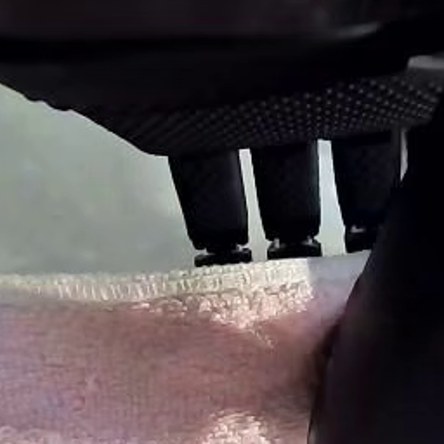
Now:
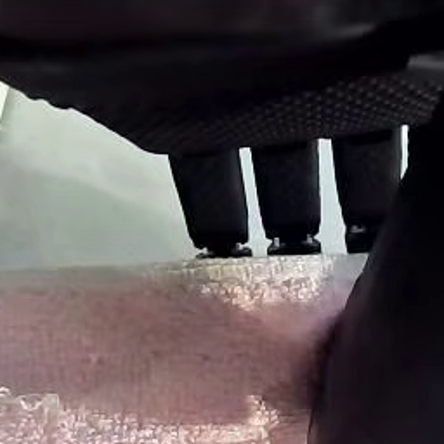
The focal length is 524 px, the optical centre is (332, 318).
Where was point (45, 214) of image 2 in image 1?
out of view
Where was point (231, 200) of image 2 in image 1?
on the gripper
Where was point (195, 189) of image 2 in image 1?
on the gripper
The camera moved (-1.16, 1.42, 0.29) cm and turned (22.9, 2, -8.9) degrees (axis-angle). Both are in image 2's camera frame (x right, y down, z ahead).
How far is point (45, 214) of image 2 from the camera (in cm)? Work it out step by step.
Match in image 1: out of view, so can't triangulate
Estimated depth ≈ 24.6 cm
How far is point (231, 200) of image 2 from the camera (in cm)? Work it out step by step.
Match in image 1: it moves with the camera, so can't triangulate
Estimated depth ≈ 10.4 cm
